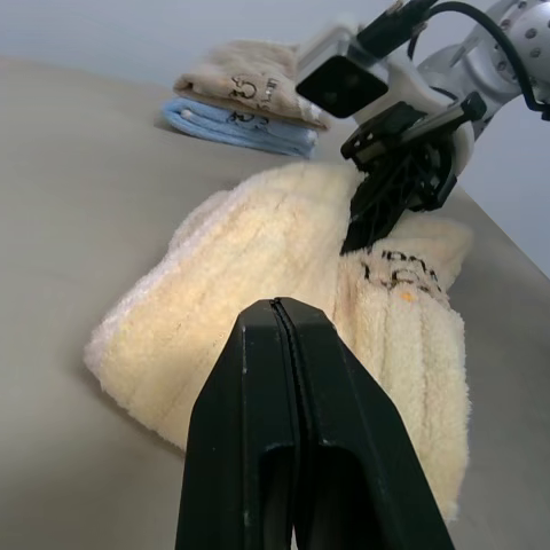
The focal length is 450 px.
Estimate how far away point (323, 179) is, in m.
0.245
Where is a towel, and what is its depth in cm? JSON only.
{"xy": [202, 120], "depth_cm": 44.2}
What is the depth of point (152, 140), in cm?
41.8
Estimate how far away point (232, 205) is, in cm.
20.5
